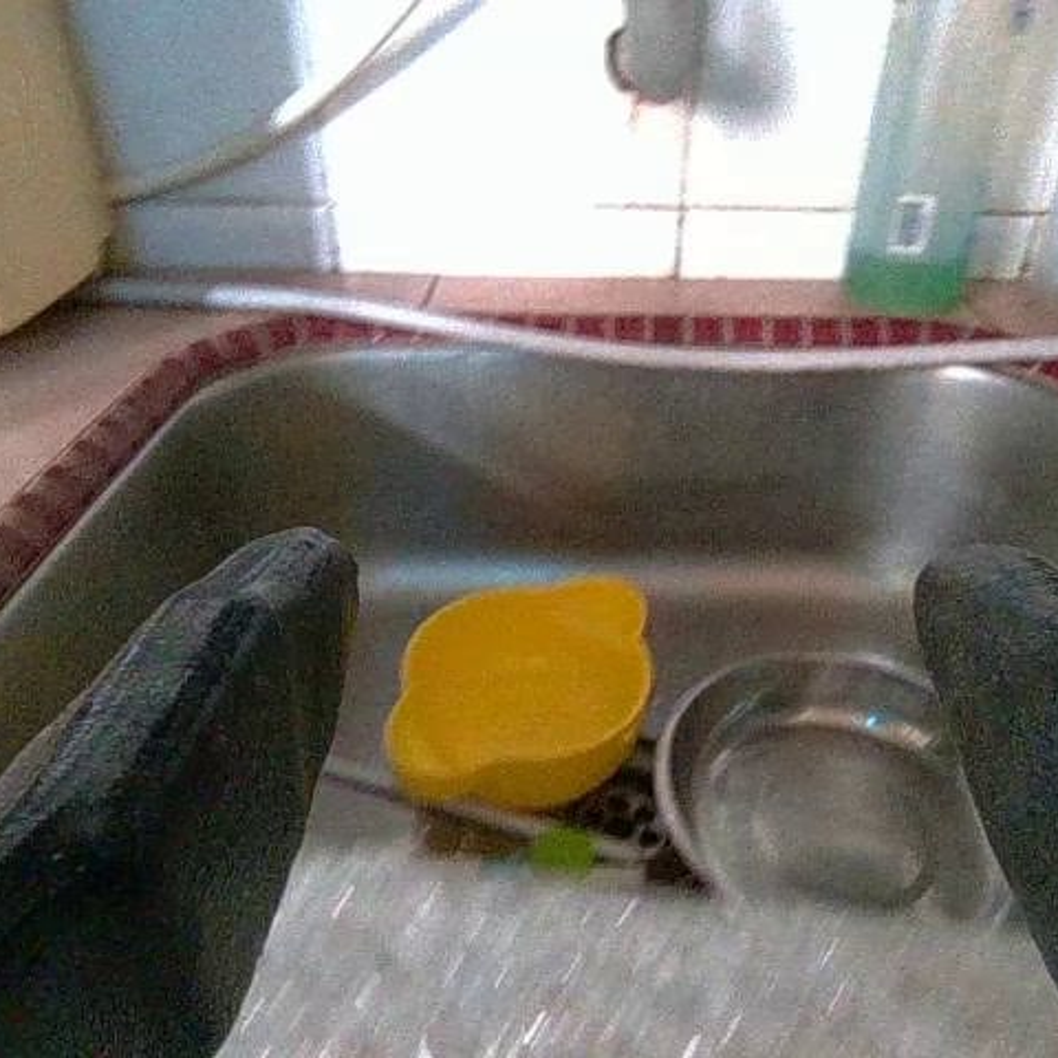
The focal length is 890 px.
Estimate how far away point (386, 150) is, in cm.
44.4
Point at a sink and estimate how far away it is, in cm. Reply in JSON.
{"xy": [571, 474], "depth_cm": 43.9}
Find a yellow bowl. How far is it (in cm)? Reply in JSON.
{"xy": [516, 684], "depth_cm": 35.6}
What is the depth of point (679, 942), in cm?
12.4
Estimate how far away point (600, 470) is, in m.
0.437
